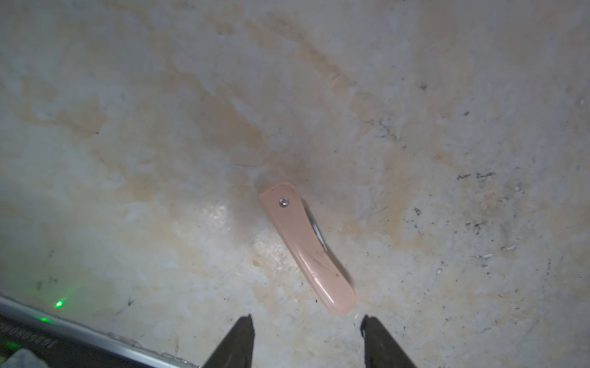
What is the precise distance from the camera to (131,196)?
0.121 m

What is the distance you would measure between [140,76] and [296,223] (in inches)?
4.09

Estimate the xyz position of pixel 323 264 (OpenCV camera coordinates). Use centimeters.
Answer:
(1.8, 4.8, 13.6)

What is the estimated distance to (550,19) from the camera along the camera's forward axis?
0.131m

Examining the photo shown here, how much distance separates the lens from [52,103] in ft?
0.353

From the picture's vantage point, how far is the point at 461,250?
6.36 inches

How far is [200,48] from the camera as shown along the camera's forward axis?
0.364ft

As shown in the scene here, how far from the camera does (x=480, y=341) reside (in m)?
0.190

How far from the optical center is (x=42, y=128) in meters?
0.109

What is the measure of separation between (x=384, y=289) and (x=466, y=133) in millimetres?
115

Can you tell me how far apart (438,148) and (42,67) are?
0.683ft

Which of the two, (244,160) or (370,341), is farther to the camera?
(244,160)

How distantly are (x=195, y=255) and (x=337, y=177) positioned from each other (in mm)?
98

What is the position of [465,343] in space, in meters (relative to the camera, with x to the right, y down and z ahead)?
(0.155, 0.137, 0.188)

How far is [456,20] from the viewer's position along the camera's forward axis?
0.407 ft

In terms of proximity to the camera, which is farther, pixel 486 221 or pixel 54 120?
pixel 486 221

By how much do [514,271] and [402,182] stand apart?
0.138 metres

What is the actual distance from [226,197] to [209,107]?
0.150 ft

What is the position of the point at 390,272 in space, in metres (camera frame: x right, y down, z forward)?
(0.071, 0.061, 0.157)

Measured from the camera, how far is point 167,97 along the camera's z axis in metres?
0.113

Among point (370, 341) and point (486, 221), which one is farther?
point (486, 221)

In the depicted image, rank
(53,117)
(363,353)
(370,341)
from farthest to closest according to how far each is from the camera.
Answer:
(363,353) → (53,117) → (370,341)

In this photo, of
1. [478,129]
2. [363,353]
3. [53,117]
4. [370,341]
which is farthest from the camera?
[363,353]
